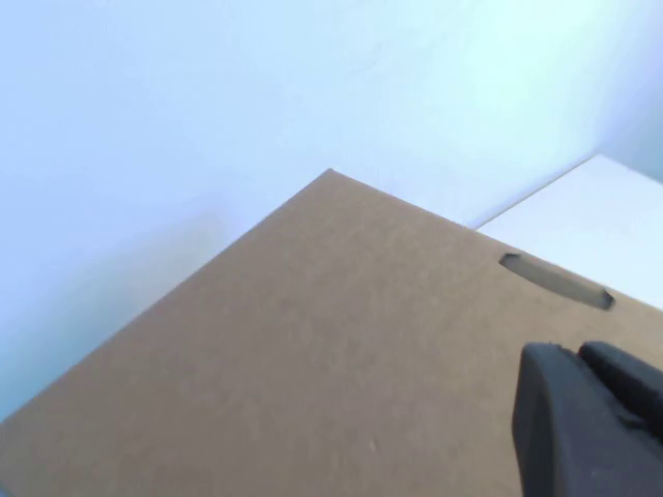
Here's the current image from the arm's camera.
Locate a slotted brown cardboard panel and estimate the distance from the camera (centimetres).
(311, 361), 32 cm
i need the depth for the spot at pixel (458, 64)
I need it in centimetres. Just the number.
61
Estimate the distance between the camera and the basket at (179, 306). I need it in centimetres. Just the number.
can't see any basket
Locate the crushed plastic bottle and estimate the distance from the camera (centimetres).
not in view
